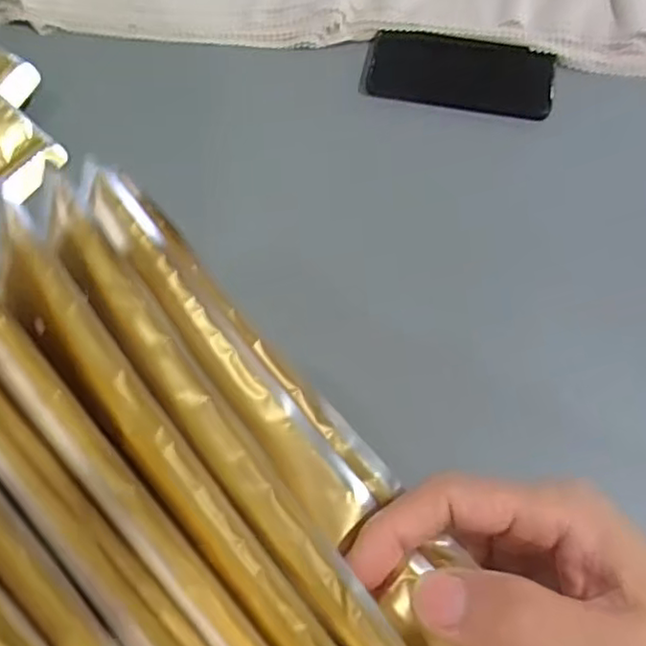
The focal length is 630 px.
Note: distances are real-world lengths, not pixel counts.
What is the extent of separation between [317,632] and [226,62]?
536 millimetres

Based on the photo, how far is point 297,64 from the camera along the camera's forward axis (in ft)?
1.944

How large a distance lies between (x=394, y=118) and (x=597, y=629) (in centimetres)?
49.3

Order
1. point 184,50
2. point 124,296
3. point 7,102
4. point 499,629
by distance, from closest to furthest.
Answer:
point 499,629, point 124,296, point 7,102, point 184,50

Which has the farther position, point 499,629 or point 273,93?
point 273,93

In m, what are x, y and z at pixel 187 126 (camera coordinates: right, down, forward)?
(-0.127, -0.184, 0.586)

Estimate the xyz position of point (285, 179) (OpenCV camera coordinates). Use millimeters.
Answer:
(-36, -134, 588)

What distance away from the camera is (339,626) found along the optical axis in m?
0.195

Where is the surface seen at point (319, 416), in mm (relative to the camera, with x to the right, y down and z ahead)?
(-1, 36, 239)

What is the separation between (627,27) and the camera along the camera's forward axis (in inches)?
22.61

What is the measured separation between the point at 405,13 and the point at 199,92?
0.208m

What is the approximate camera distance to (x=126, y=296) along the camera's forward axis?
226 millimetres

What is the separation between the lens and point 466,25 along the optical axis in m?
0.583

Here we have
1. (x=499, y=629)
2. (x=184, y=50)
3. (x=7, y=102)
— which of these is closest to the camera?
(x=499, y=629)

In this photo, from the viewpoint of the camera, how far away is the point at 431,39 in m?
0.587

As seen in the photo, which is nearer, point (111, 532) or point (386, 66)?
point (111, 532)

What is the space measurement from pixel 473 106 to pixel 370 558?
472 mm

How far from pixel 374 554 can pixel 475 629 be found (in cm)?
4.2

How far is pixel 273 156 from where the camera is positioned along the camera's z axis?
0.586 metres

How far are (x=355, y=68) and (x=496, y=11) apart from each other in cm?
14.3

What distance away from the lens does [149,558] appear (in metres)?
0.194

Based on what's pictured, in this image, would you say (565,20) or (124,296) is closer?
(124,296)

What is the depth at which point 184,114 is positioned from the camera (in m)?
0.586
